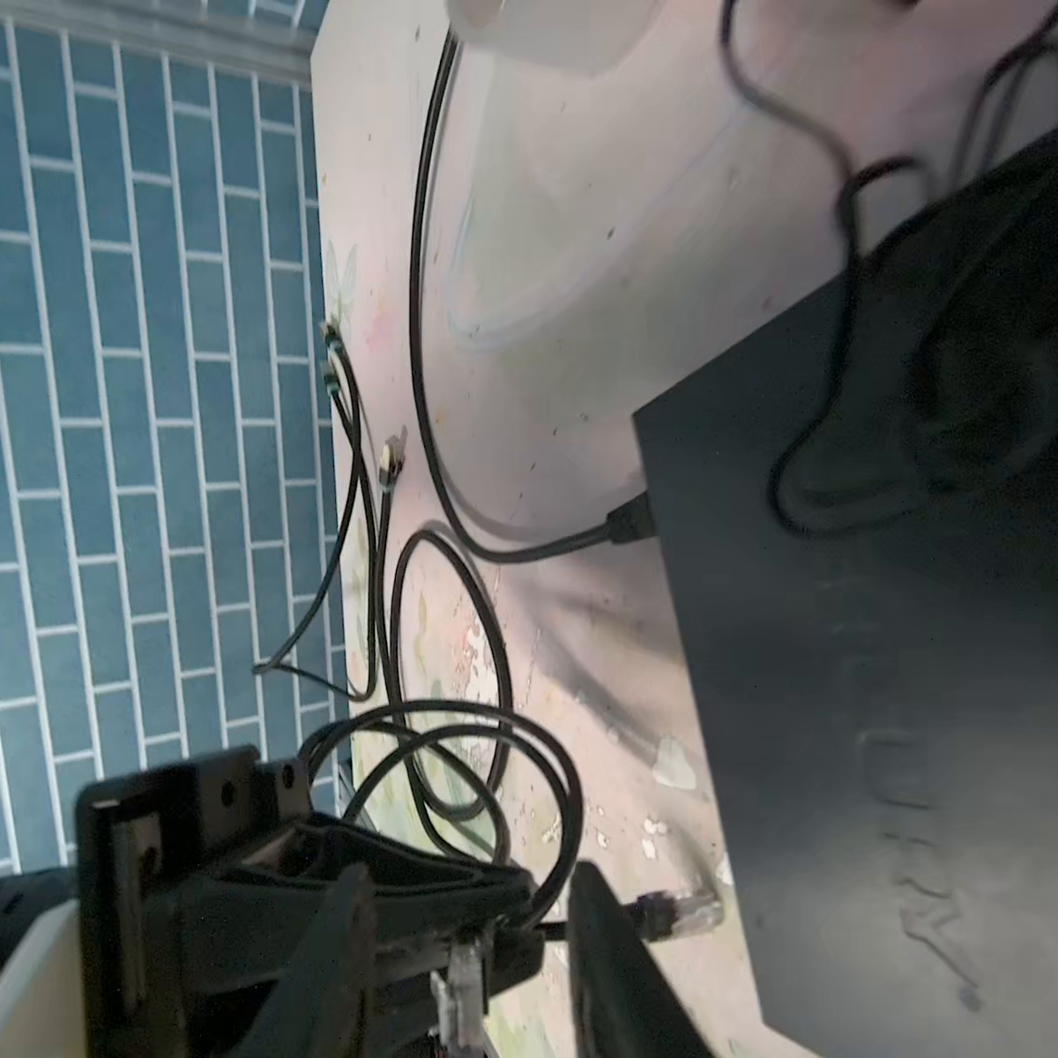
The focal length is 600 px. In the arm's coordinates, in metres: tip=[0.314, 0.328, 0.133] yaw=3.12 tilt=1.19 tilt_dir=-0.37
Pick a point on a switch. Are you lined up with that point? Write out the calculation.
Switch: pixel (975, 686)
Going straight down, the gripper lands at: (837, 776)
Error right in the picture: about 0.022 m
Error up in the picture: about 0.026 m
Picture right, in the arm's axes = (cos(yaw), sin(yaw)) = (cos(3.12), sin(3.12)) = (-1.000, 0.022)
Picture up, in the arm's axes = (-sin(yaw), cos(yaw)) = (-0.022, -1.000)
Move = error right * picture right + error up * picture up = 0.022 * (-1.000, 0.022) + 0.026 * (-0.022, -1.000) = (-0.023, -0.026) m
Goal = tip + move = (0.314, 0.328) + (-0.023, -0.026) = (0.291, 0.302) m
Distance to move = sqrt((-0.023)^2 + (-0.026)^2) = 0.035 m
Lined up (within 0.02 m)? 0.035 >= 0.02, so no
